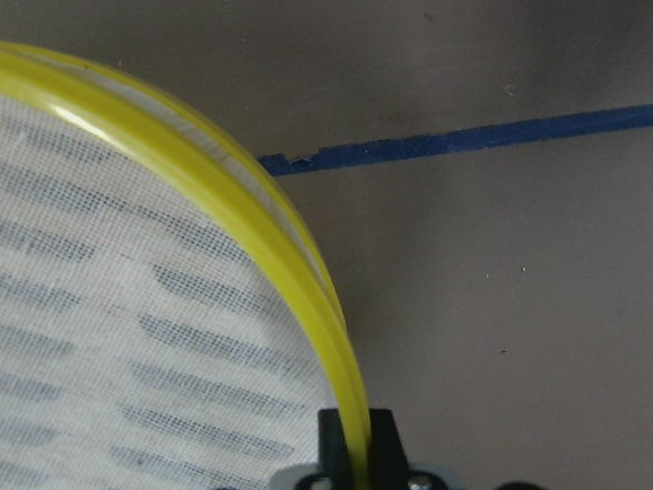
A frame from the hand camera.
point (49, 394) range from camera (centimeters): 16
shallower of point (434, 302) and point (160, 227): point (160, 227)
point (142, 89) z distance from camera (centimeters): 12
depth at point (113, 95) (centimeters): 10
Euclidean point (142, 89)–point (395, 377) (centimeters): 20
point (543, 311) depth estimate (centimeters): 27
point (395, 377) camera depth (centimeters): 27
